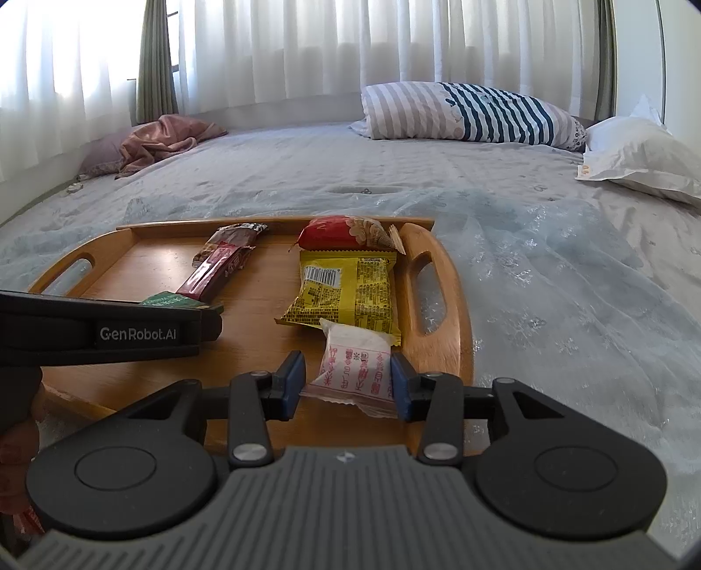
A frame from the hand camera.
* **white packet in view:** Yes
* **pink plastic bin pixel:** No pink plastic bin in view
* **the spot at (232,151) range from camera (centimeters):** 91
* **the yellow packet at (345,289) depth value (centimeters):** 22
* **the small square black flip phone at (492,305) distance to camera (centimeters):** No small square black flip phone visible
